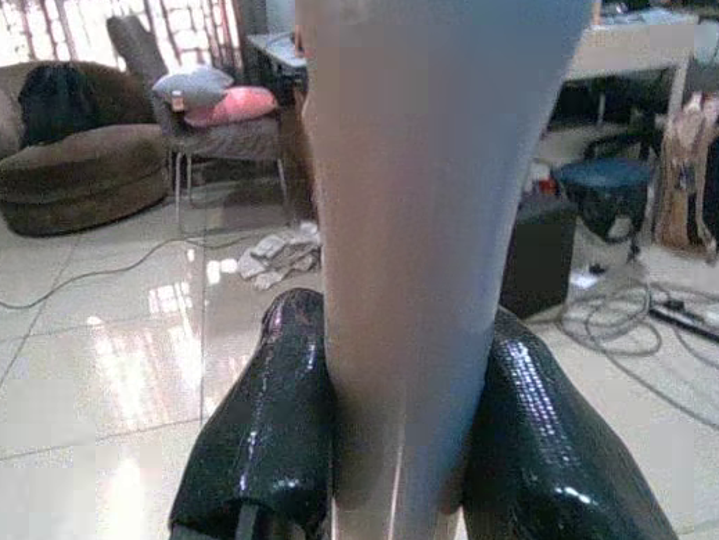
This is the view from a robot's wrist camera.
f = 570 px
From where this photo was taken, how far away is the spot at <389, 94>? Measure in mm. 70 millimeters
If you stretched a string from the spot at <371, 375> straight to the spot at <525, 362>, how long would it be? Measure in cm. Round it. 2 centimeters
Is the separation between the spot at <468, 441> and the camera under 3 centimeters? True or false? false
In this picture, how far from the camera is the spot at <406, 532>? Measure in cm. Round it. 8 centimeters
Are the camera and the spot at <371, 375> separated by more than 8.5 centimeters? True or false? false
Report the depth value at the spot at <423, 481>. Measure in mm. 74 millimeters
